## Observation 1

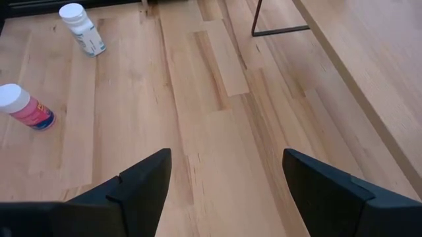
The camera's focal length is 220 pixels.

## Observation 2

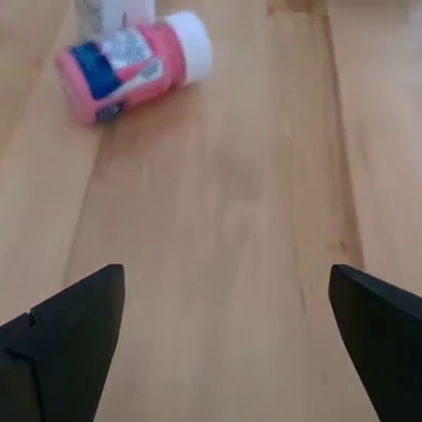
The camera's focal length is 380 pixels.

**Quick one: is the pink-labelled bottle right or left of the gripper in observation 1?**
Left

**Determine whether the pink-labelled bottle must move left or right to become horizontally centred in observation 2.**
Right

